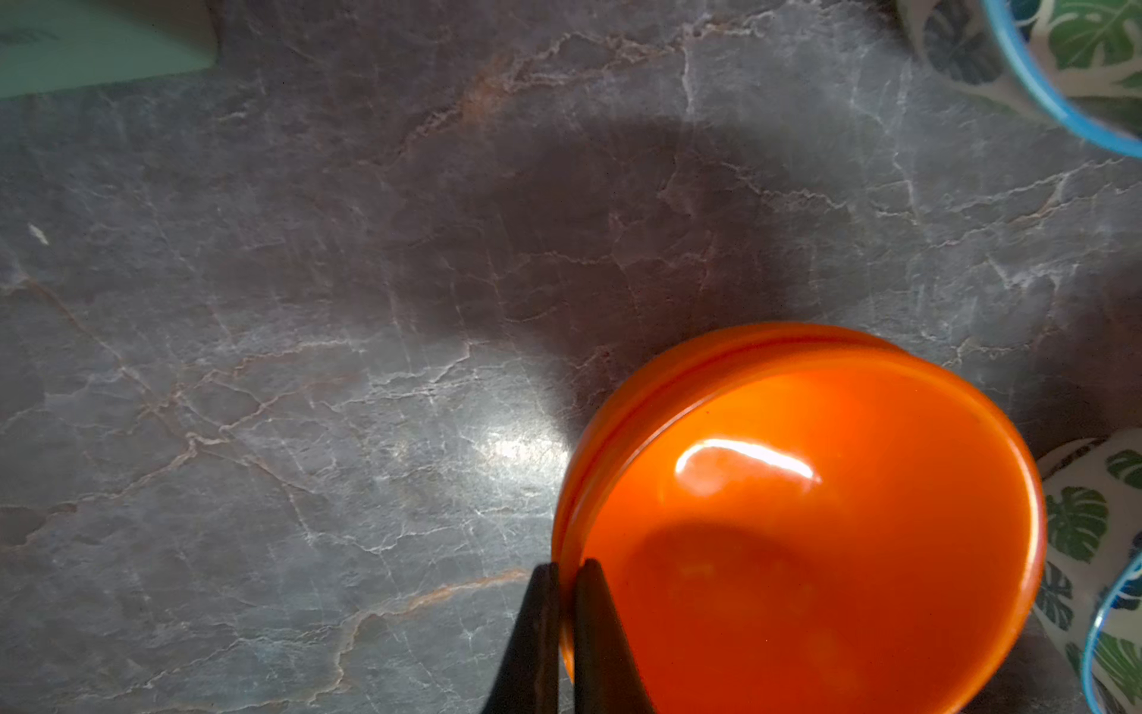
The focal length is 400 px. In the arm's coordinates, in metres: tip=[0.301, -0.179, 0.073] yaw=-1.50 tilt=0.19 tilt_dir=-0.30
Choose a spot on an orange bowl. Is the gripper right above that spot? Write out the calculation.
Orange bowl: pixel (803, 499)
Where the gripper would land: (556, 443)
Gap right in the picture ≈ 0.077 m
Gap up in the picture ≈ -0.002 m
Picture right, in the arm's axes = (cos(yaw), sin(yaw)) = (cos(-1.50), sin(-1.50)) = (0.071, -0.997)
Picture up, in the arm's axes = (-sin(yaw), cos(yaw)) = (0.997, 0.071)
Move = gap right × picture right + gap up × picture up = 0.077 × (0.071, -0.997) + (-0.002) × (0.997, 0.071) = (0.003, -0.077) m
Target = tip + move = (0.301, -0.179) + (0.003, -0.077) = (0.304, -0.256) m
Distance to move = √(0.003² + (-0.077)²) = 0.077 m
Lined up (within 0.02 m)? 0.077 ≥ 0.02, so no
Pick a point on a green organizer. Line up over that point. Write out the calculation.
Green organizer: pixel (137, 40)
Where the gripper would land: (556, 443)
Gap right in the picture ≈ -0.100 m
Gap up in the picture ≈ 0.116 m
Picture right, in the arm's axes = (cos(yaw), sin(yaw)) = (cos(-1.50), sin(-1.50)) = (0.071, -0.997)
Picture up, in the arm's axes = (-sin(yaw), cos(yaw)) = (0.997, 0.071)
Move = gap right × picture right + gap up × picture up = -0.100 × (0.071, -0.997) + 0.116 × (0.997, 0.071) = (0.109, 0.108) m
Target = tip + move = (0.301, -0.179) + (0.109, 0.108) = (0.410, -0.071) m
Distance to move = √(0.109² + 0.108²) = 0.153 m
Lined up before moving (within 0.02 m)? 0.153 ≥ 0.02, so no
